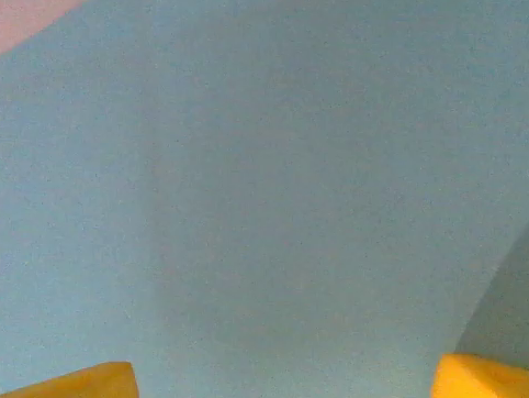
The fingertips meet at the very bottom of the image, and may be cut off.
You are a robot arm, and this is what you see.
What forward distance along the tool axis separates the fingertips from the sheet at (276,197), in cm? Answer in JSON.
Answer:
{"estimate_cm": 2.9}
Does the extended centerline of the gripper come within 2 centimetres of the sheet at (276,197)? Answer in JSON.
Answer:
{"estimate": false}
